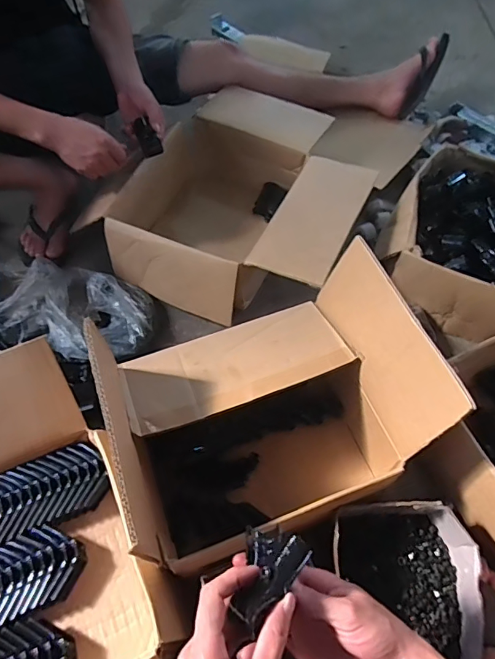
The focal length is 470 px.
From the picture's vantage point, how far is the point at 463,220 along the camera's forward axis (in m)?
0.80

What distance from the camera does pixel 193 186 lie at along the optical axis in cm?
104.2

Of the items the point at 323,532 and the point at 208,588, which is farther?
the point at 323,532

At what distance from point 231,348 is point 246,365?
3.9 cm

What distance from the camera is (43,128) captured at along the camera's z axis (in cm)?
78.3

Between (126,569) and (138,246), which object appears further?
(138,246)

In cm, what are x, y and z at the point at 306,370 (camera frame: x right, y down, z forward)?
(7.8, 5.4, 62.1)

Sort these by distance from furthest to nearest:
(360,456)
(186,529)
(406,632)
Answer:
(360,456)
(186,529)
(406,632)

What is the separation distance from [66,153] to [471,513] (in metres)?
0.84

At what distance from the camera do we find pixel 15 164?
2.797 feet

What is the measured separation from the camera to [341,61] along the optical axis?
52.93 inches

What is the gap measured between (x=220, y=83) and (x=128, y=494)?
0.88 meters

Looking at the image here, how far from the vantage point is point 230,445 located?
703 mm

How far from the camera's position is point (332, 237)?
2.507 feet

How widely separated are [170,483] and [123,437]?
17.9cm

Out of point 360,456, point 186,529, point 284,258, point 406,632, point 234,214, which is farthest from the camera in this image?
point 234,214

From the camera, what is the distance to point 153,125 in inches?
34.01

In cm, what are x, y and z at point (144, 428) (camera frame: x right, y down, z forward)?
(-12.7, 12.2, 57.2)

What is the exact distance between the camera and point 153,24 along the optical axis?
1.41 metres

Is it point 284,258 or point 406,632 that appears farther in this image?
point 284,258

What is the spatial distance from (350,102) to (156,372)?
31.71 inches

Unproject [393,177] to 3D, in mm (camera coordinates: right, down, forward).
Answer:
(319, -334, 1018)

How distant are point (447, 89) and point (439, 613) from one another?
1.21 m
